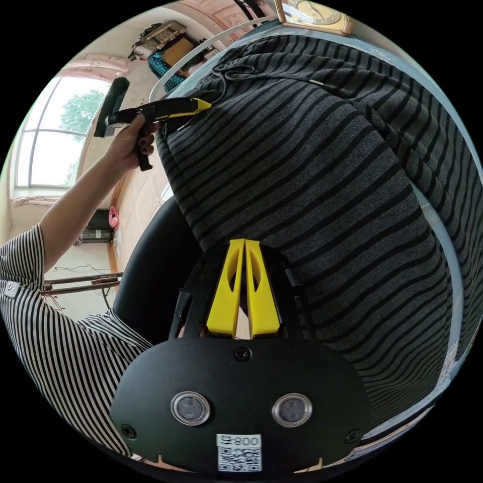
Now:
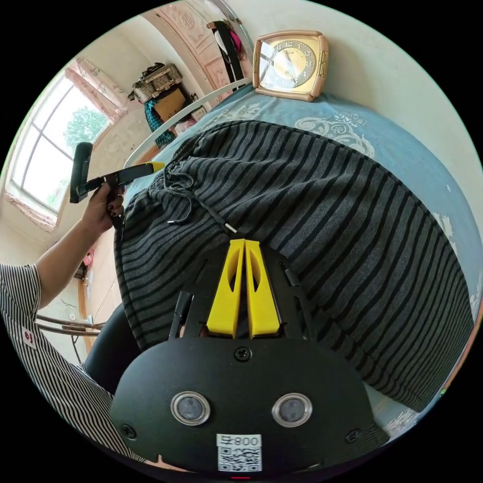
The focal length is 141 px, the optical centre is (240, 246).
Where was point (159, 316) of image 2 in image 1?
[235, 177]
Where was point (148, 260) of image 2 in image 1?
[210, 131]
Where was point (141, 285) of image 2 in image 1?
[201, 156]
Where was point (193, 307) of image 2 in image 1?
on the gripper
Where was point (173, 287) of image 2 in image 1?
[256, 137]
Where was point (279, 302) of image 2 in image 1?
on the gripper
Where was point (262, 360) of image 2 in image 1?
on the gripper
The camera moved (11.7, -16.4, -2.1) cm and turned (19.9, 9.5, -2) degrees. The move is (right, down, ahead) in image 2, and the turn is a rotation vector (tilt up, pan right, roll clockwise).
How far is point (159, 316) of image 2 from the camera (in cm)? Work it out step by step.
Same point in image 1: (235, 177)
Lens distortion: too large to triangulate
Depth by eye ≈ 22.6 cm
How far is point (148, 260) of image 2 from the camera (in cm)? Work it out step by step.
Same point in image 1: (210, 131)
Lens distortion: too large to triangulate
Depth by eye ≈ 27.5 cm
